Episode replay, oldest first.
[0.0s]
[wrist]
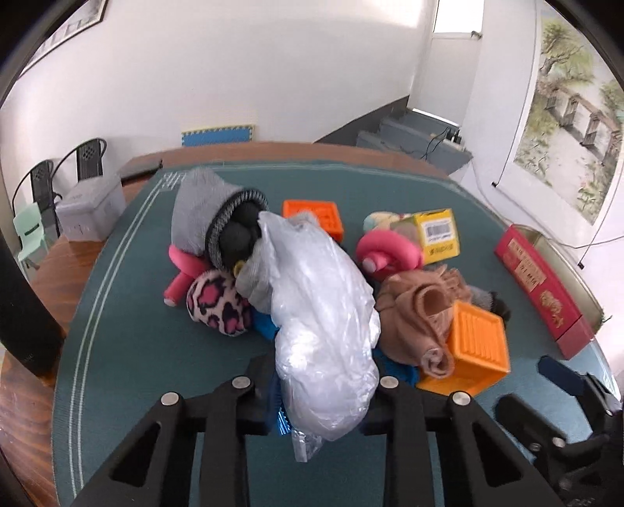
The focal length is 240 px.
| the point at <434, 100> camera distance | 1.454 m |
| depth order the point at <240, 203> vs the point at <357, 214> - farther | the point at <357, 214> |
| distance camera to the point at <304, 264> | 0.091 m |
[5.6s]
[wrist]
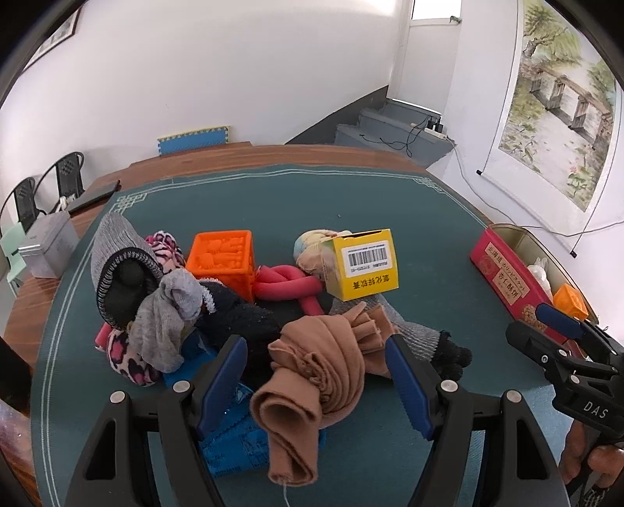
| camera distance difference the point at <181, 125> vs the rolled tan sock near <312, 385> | 1.249 m |
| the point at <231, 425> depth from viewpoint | 0.118 m |
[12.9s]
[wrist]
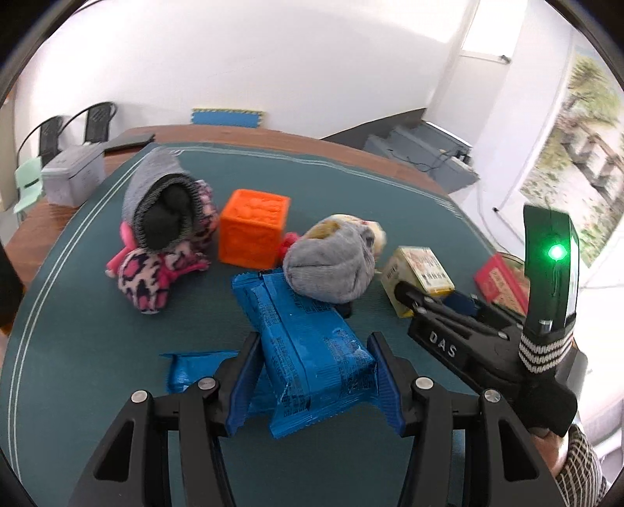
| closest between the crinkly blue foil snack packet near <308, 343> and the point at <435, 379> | the crinkly blue foil snack packet near <308, 343> |
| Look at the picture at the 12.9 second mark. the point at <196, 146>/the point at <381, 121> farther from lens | the point at <381, 121> |
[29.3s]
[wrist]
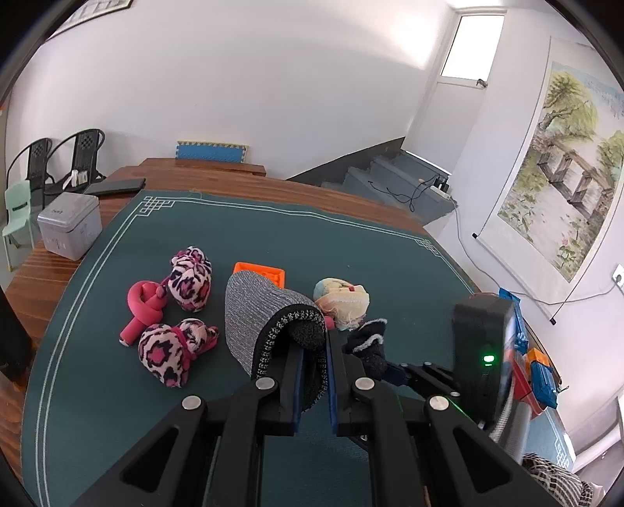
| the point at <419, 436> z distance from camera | 0.059 m |
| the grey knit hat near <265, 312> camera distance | 0.101 m |
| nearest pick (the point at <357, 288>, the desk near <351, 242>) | the point at <357, 288> |
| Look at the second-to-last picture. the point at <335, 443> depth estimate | 0.131 m |
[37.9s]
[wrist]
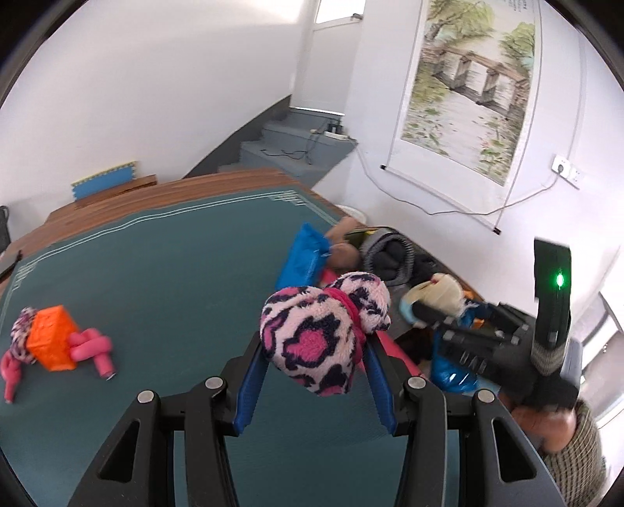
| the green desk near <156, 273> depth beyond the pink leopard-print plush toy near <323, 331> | 0.194 m |
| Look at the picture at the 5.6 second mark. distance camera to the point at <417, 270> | 0.277 m |
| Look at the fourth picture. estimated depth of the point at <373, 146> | 1.964 m |
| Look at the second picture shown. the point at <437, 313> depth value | 0.233 m |
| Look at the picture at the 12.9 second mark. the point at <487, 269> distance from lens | 0.300 m |
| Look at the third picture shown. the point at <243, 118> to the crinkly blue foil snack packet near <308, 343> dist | 1.937 m |
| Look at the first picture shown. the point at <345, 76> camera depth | 1.460 m |
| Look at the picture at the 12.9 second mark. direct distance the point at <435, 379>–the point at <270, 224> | 0.199 m |
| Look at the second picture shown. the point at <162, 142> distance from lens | 1.339 m |
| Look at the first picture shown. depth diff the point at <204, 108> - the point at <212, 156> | 0.847 m |
